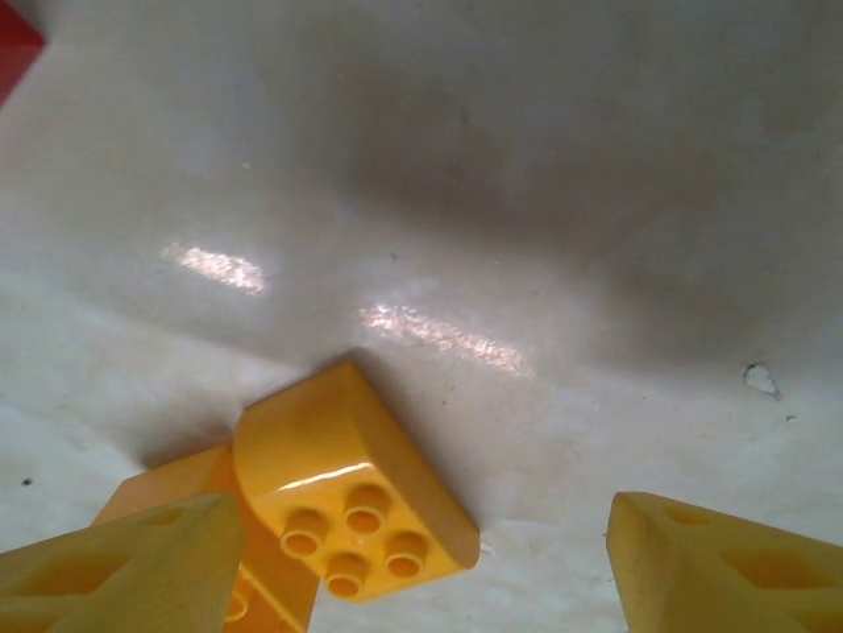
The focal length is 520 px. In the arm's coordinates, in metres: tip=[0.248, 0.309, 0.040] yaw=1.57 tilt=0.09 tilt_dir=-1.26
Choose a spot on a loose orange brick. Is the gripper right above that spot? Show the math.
Loose orange brick: pixel (353, 492)
Going straight down, the gripper lands at: (434, 413)
Offset right in the picture ≈ -0.016 m
Offset up in the picture ≈ -0.007 m
Picture right, in the arm's axes = (cos(yaw), sin(yaw)) = (cos(1.57), sin(1.57)) = (0.001, 1.000)
Picture up, in the arm's axes = (-sin(yaw), cos(yaw)) = (-1.000, 0.001)
Move = offset right × picture right + offset up × picture up = -0.016 × (0.001, 1.000) + (-0.007) × (-1.000, 0.001) = (0.007, -0.016) m
Goal = tip + move = (0.248, 0.309) + (0.007, -0.016) = (0.255, 0.293) m
Distance to move = √(0.007² + (-0.016)²) = 0.017 m
Lined up (within 0.02 m)? 0.017 < 0.02, so yes
